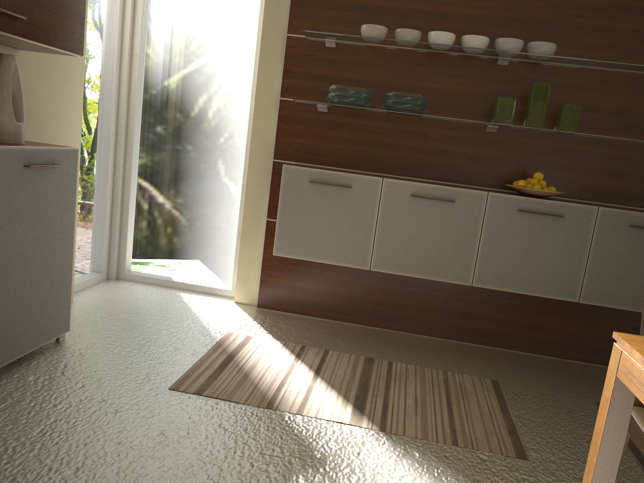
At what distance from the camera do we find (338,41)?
3539 mm

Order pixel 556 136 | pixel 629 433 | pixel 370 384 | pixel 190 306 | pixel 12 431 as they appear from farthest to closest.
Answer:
1. pixel 190 306
2. pixel 556 136
3. pixel 370 384
4. pixel 12 431
5. pixel 629 433

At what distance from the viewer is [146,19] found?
389 cm

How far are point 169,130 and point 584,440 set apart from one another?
126 inches

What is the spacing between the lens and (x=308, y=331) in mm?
3590

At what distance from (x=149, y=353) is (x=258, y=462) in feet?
3.65

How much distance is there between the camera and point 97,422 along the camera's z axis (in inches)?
87.0

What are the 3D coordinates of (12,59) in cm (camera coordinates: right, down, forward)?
(-136, -80, 245)

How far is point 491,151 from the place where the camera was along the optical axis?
3.53 metres

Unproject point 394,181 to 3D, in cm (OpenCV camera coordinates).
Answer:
(43, -36, 331)

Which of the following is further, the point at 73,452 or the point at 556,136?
the point at 556,136

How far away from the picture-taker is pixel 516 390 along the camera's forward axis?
306cm

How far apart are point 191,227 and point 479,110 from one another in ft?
7.07

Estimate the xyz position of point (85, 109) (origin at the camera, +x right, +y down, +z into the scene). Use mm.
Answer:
(-1523, -850, 3597)

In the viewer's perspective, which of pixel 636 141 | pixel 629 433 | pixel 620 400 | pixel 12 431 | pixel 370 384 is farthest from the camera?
pixel 636 141

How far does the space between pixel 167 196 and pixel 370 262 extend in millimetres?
1631

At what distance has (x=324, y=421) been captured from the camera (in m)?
2.45

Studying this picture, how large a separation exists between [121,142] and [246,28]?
1.20 m

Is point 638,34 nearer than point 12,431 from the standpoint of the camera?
No

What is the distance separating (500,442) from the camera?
2.46 metres

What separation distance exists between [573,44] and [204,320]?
2.83 m

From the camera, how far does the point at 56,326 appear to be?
283 centimetres

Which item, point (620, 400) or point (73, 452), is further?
point (73, 452)
